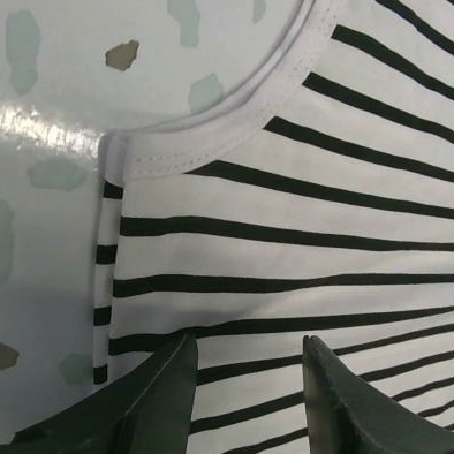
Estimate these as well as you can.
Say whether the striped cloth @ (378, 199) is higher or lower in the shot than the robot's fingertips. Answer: Higher.
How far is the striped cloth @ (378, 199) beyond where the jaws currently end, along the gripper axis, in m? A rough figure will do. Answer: About 0.07m.
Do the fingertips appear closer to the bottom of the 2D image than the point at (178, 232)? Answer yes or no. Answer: Yes.
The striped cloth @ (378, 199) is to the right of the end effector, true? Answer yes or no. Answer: Yes.
